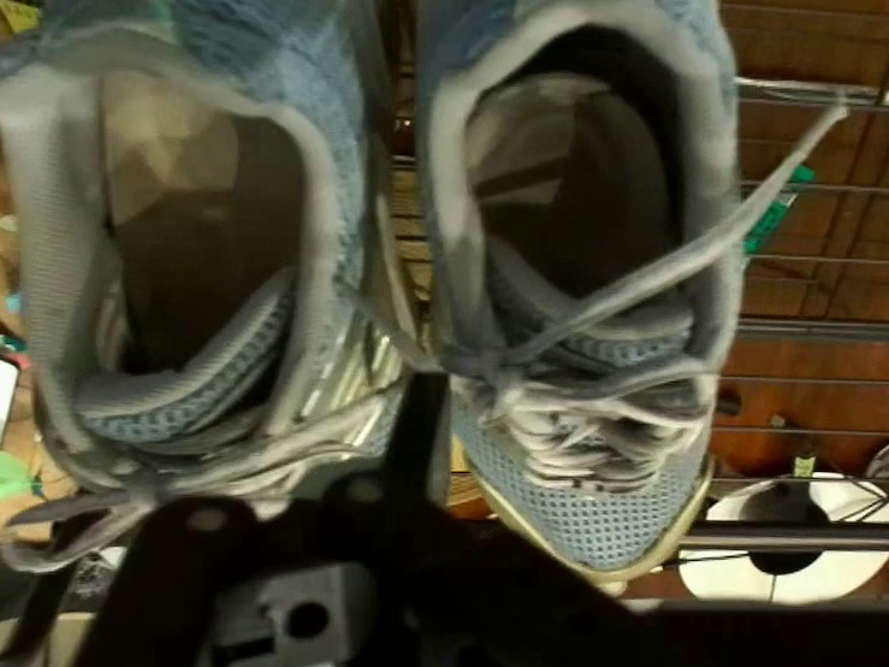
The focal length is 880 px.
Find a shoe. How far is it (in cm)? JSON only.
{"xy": [587, 216], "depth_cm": 23.7}
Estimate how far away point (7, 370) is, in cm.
68.1
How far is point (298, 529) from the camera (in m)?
0.11
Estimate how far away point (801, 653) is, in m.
0.09
